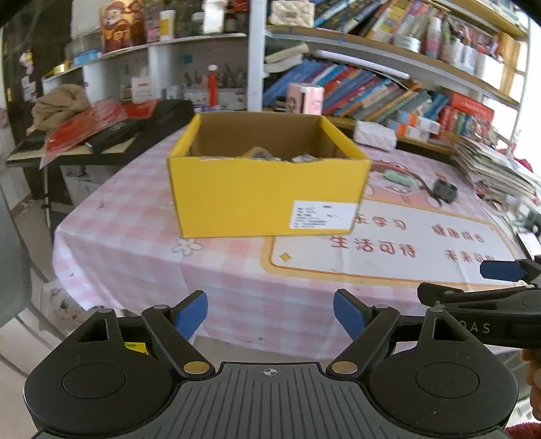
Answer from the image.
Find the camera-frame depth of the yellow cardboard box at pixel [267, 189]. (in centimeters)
29 cm
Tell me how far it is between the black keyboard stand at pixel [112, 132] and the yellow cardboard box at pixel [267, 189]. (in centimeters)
55 cm
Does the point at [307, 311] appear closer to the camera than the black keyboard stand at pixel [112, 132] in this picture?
yes
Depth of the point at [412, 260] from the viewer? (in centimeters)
32 cm
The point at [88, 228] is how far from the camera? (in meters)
0.33 m
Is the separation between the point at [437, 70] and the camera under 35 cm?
no
